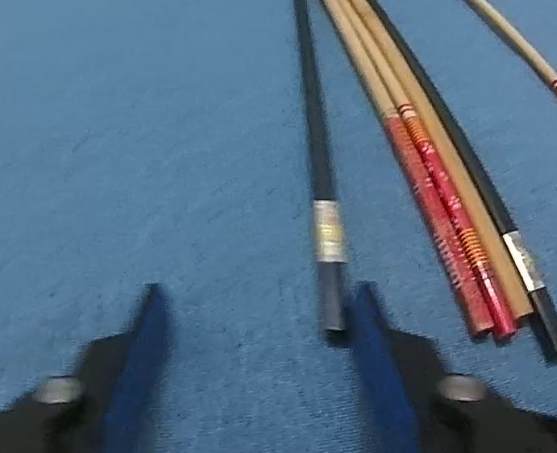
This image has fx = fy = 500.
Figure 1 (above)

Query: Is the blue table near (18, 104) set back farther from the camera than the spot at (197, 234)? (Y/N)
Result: Y
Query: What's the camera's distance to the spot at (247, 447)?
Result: About 4.3 inches
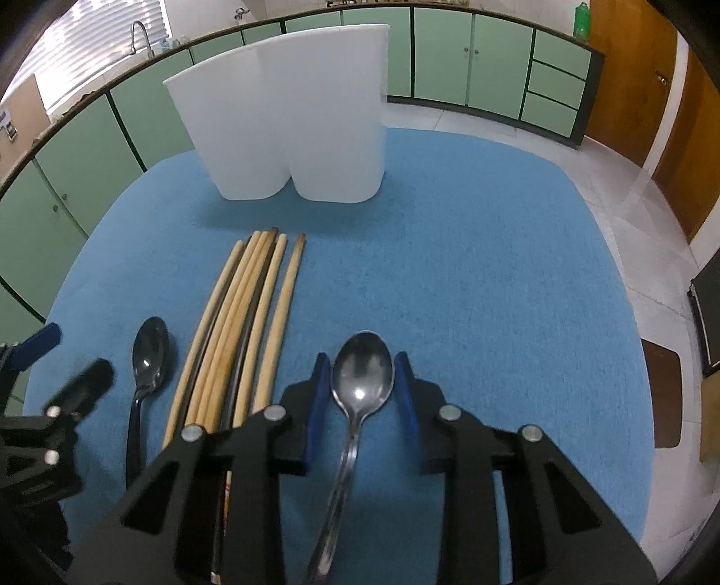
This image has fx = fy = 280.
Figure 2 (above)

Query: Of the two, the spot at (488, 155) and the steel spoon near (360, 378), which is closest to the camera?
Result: The steel spoon near (360, 378)
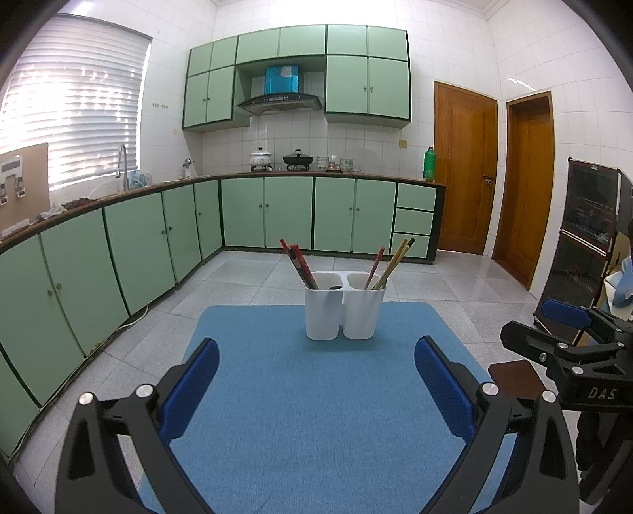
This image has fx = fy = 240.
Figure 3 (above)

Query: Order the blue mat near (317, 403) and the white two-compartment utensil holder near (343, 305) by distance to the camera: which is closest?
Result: The blue mat
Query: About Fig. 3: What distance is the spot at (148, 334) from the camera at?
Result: About 45.5 inches
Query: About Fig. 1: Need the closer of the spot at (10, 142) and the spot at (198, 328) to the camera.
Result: The spot at (198, 328)
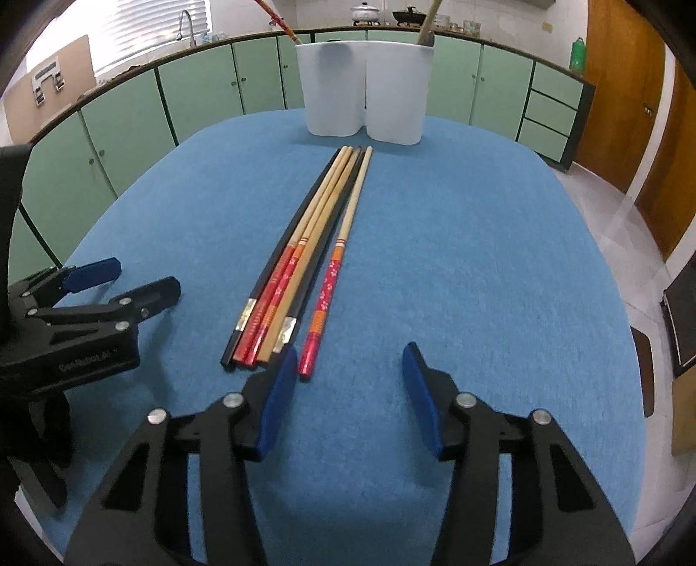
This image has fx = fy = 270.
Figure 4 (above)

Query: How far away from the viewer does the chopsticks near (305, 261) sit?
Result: About 6.2 inches
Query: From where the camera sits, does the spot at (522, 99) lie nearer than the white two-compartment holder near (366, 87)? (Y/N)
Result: N
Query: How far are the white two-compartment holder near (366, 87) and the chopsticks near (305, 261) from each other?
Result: About 8.9 inches
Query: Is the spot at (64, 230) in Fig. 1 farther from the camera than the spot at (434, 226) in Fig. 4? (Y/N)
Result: N
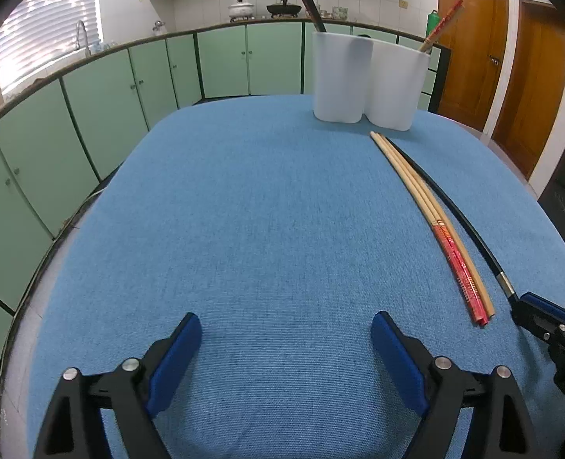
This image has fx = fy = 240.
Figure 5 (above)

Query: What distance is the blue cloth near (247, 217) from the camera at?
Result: About 6.6 inches
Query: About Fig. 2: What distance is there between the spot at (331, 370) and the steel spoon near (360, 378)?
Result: About 0.6 inches
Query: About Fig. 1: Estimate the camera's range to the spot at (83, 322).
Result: About 4.9 inches
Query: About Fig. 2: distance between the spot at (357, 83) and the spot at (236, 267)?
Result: About 5.6 inches
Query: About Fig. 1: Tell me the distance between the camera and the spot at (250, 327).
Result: About 5.0 inches
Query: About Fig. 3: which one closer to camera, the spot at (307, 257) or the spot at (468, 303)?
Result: The spot at (468, 303)
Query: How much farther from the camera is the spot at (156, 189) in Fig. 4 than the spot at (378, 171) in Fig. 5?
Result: 1.5 inches
